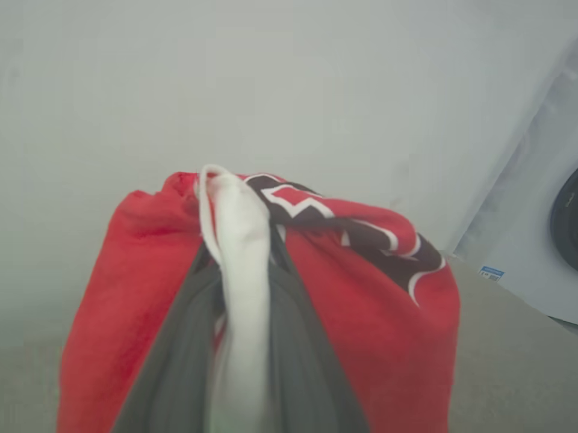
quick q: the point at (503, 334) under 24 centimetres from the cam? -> nope
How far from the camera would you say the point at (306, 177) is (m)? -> 0.532
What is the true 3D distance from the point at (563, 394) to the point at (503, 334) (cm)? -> 9.6
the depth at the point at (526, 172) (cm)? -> 88.0
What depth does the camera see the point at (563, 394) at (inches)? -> 15.3
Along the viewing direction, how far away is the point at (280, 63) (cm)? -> 40.4
